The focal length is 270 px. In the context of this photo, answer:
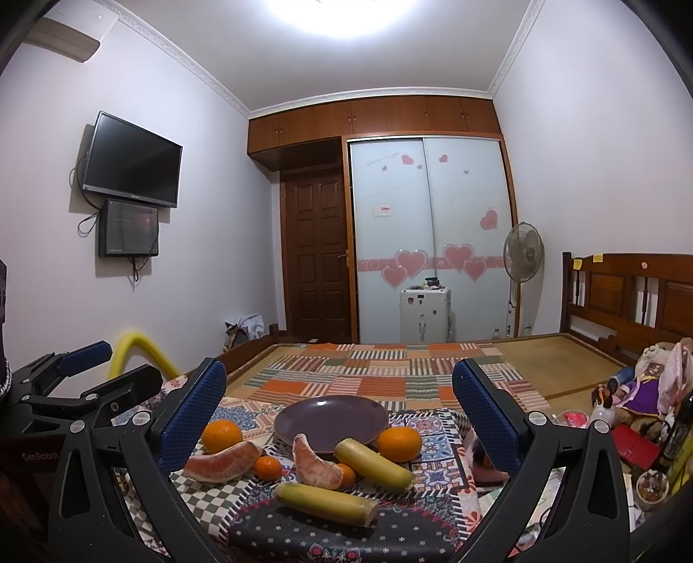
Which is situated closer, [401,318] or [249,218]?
[401,318]

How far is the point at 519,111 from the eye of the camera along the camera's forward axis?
57.21 inches

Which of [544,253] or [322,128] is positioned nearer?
[544,253]

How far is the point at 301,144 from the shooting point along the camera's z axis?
7.711 feet

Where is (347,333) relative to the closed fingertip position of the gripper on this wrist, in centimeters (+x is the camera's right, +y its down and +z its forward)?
(9.8, 47.5, 284.7)

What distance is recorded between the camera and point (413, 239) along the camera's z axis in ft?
7.322

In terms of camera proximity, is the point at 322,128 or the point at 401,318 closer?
the point at 401,318

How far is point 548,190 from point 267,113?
2686 mm

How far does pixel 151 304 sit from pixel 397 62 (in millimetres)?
2597

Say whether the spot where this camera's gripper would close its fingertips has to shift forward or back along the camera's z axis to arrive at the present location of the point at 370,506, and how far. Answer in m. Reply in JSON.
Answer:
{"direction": "forward", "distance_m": 0.073}

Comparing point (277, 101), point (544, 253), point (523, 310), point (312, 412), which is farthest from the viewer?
point (277, 101)

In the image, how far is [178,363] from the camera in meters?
1.494

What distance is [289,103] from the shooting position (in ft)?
7.419

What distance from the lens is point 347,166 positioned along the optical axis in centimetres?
225.6

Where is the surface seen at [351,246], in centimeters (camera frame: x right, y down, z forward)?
(11.4, -35.6, 229.9)

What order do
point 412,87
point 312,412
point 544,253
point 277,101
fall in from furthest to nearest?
point 277,101 → point 412,87 → point 544,253 → point 312,412

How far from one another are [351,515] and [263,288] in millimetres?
2777

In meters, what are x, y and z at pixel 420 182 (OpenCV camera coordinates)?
(0.722, -0.933, 2.169)

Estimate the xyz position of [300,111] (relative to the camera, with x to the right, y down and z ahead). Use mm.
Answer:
(-385, -1787, 2281)

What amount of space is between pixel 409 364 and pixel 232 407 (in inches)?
34.54

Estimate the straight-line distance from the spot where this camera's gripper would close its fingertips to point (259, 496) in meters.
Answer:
0.275

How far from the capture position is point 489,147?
6.480ft

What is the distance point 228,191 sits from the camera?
2.160m

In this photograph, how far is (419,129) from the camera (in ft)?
6.826

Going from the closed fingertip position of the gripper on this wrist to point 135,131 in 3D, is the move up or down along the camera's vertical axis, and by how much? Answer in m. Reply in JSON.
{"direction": "up", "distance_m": 0.905}

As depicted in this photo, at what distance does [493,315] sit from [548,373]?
1.358 meters

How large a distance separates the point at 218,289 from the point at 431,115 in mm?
2469
